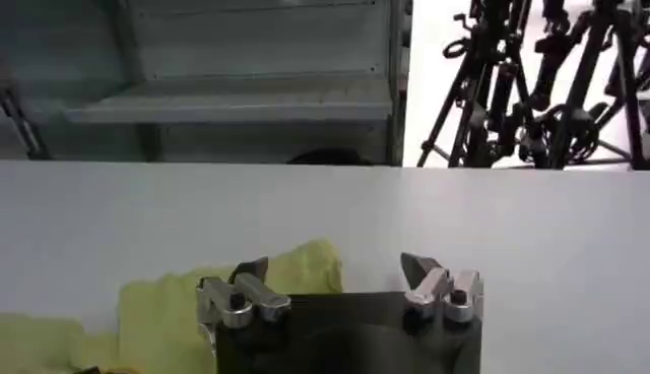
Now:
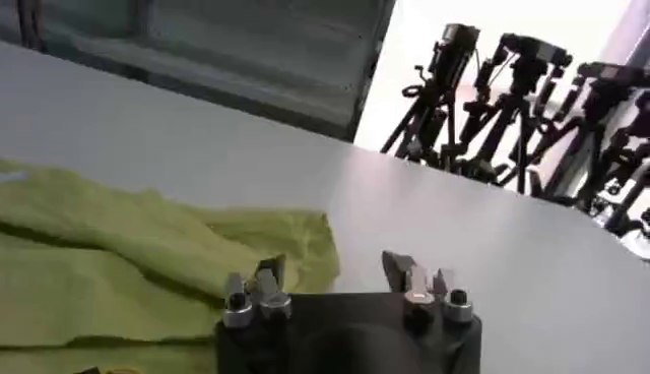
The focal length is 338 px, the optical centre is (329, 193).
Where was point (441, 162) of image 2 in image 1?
[516, 125]
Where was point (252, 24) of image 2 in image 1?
[247, 31]
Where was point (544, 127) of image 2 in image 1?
[648, 38]
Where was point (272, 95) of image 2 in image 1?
[290, 108]
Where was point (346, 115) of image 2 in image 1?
[384, 106]
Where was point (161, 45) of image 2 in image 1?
[160, 87]
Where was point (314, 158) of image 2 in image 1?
[375, 225]
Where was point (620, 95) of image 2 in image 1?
out of view
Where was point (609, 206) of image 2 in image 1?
out of view
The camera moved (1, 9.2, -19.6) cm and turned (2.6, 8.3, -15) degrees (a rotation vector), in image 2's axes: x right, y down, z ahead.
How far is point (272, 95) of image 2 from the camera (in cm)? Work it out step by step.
Same point in image 1: (290, 108)
Lens distortion: small
With the camera's turn undone = (290, 108) rotated by (-2.6, -8.3, 15) degrees = (262, 109)
Parallax in y = 109 - 95 = 14 px
Pixels from centre = 109 - 193 = -84 px
Depth = (focal length * move down - pixels from centre * move ahead) / parallax = (338 * 9.2 - (-84) * (-19.6)) / 14 = (3109.6 - 1646.4) / 14 = 1463.2 / 14 = 104.5 cm
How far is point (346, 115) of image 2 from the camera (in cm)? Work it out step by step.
Same point in image 1: (384, 106)
Lens distortion: small
With the camera's turn undone = (384, 106) rotated by (-2.6, -8.3, 15) degrees = (353, 134)
Parallax in y = 134 - 115 = 19 px
Pixels from centre = 134 - 193 = -59 px
Depth = (focal length * move down - pixels from centre * move ahead) / parallax = (338 * 9.2 - (-59) * (-19.6)) / 19 = (3109.6 - 1156.4) / 19 = 1953.2 / 19 = 102.8 cm
